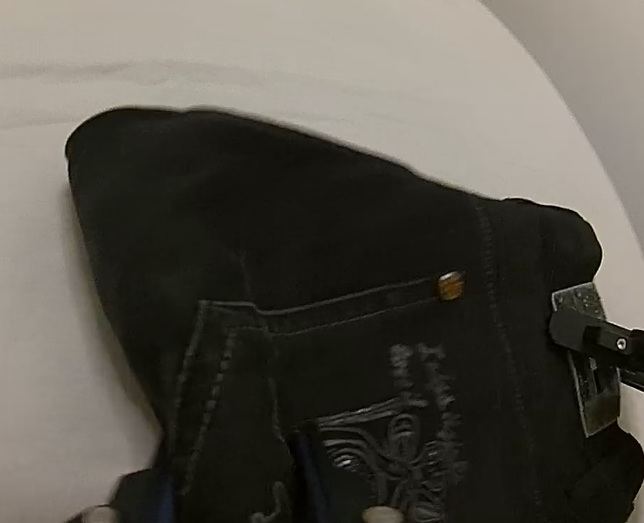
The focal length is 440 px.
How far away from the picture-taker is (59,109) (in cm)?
17.0

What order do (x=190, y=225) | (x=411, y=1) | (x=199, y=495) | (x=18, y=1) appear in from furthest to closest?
(x=411, y=1), (x=18, y=1), (x=190, y=225), (x=199, y=495)

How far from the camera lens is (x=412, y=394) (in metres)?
0.161

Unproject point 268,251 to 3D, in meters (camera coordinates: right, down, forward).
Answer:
(-0.019, -0.003, 0.158)

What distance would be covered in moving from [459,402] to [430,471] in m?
0.032

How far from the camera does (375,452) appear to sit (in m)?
0.146

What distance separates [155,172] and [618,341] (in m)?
0.237

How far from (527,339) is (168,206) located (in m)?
0.176

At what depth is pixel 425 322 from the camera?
0.176 metres

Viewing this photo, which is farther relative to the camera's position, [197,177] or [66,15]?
[66,15]

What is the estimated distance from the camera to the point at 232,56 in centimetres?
24.2

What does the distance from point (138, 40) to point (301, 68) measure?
104 millimetres

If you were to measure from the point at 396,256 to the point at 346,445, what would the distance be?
0.079 metres

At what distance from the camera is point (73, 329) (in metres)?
0.134

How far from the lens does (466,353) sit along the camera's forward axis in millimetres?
180

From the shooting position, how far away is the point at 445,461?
0.157m

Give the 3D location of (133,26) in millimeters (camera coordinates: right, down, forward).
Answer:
(-105, -146, 218)

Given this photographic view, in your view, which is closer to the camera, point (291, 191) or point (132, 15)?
point (291, 191)

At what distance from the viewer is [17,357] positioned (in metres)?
0.120

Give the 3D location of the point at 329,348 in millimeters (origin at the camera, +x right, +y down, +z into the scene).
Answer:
(3, 31, 154)

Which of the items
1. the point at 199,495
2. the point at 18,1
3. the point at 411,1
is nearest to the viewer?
the point at 199,495

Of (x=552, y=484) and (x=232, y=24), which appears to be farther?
(x=232, y=24)

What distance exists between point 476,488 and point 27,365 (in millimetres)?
182
